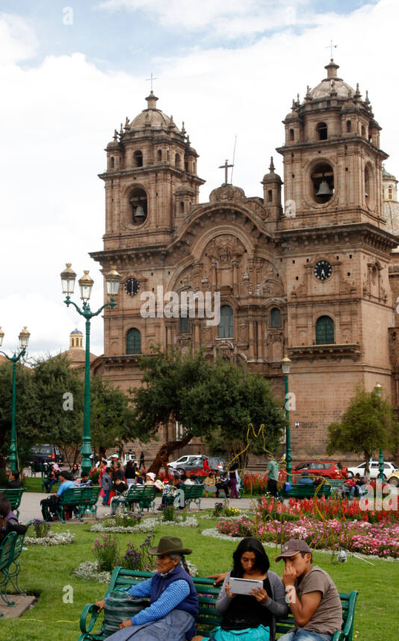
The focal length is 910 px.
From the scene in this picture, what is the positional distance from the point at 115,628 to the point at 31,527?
34.5 feet

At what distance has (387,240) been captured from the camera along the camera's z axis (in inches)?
1971

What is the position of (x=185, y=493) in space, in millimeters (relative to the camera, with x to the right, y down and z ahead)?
(-376, 4742, 24774)

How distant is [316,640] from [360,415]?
37810 millimetres

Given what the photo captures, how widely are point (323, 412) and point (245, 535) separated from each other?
29.8 meters

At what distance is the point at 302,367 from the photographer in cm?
4796

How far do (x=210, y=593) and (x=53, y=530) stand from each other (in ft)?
38.2

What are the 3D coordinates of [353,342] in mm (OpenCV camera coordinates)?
(7894, 1128, 46790)

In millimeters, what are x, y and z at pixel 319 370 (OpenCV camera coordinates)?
(6234, 2611, 47410)

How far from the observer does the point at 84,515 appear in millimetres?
21489

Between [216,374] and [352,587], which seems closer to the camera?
[352,587]

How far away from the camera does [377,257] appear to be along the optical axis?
1952 inches

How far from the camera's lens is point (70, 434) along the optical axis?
121 ft

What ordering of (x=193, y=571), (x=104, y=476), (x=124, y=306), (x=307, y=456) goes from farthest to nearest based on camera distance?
(x=124, y=306)
(x=307, y=456)
(x=104, y=476)
(x=193, y=571)

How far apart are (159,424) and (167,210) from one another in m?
15.5

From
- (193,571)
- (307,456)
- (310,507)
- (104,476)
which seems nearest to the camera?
(193,571)

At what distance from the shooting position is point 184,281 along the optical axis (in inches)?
2105

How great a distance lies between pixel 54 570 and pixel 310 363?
118 ft

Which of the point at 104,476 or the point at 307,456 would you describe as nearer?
the point at 104,476

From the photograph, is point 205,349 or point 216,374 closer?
point 216,374

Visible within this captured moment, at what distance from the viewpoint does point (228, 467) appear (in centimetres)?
3719

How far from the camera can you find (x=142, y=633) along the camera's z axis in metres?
6.60

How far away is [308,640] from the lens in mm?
6259
